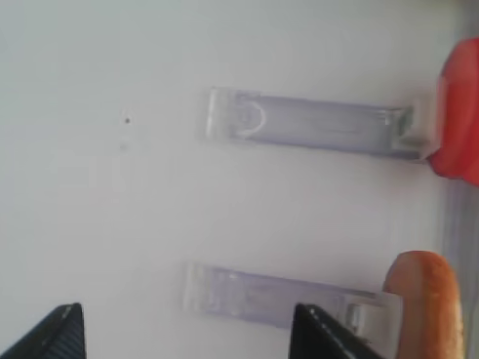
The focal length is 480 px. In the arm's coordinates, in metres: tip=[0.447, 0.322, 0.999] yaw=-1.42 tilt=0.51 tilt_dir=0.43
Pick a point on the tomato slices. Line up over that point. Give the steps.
Tomato slices: at (465, 108)
Spot straight below the gripper: (230, 287)
Gap right in the picture ≈ 0.135 m
Gap up in the picture ≈ 0.101 m
Picture right, in the arm's axes = (cos(yaw), sin(yaw)) = (cos(-1.42), sin(-1.42)) = (0.150, -0.989)
Picture up, in the arm's axes = (-sin(yaw), cos(yaw)) = (0.989, 0.150)
Move = gap right × picture right + gap up × picture up = 0.135 × (0.150, -0.989) + 0.101 × (0.989, 0.150) = (0.120, -0.118) m
Target = tip + move = (0.447, 0.322) + (0.120, -0.118) = (0.567, 0.204) m
Length of the move = √(0.120² + (-0.118)²) = 0.168 m
Lined up to begin with (within 0.02 m)? 0.168 ≥ 0.02, so no
